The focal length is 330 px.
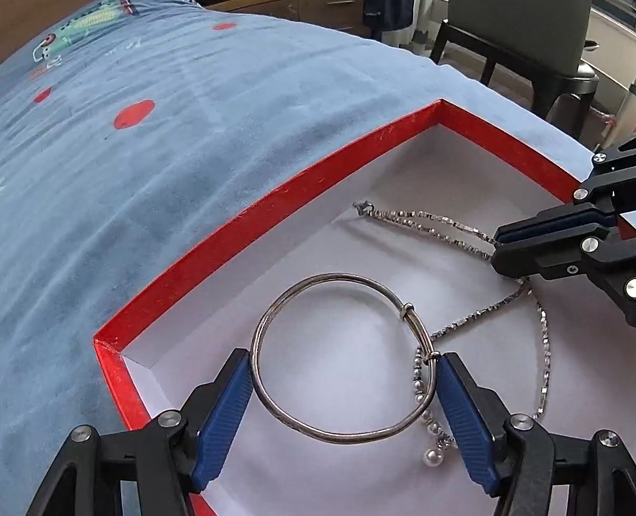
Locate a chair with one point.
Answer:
[520,1]

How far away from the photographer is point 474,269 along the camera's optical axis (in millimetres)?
132

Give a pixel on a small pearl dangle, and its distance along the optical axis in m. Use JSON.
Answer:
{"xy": [429, 457], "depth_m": 0.092}

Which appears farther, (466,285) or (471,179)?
(471,179)

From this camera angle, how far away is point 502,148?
139 mm

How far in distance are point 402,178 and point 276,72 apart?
17.3cm

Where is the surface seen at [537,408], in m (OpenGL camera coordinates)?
(0.085, -0.059, -0.096)

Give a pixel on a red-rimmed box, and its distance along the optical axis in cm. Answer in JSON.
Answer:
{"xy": [252, 224], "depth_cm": 11.6}

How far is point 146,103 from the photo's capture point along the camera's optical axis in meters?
0.25

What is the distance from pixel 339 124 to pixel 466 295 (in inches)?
5.08

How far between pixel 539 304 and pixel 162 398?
16.2 cm

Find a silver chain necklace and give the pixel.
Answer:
(420,218)

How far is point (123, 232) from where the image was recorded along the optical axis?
15.3 centimetres

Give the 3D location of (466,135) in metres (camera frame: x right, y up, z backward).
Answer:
(0.078, 0.067, -0.151)

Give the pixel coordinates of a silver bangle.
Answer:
(283, 305)

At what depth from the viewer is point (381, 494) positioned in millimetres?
87

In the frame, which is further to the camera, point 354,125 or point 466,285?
point 354,125

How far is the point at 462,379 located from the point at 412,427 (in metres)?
0.03

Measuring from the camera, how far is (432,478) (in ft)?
0.29

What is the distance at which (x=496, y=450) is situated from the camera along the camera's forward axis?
0.06 m

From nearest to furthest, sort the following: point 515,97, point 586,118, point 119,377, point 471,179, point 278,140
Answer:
point 119,377, point 471,179, point 278,140, point 586,118, point 515,97

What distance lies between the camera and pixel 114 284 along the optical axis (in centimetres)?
13.5
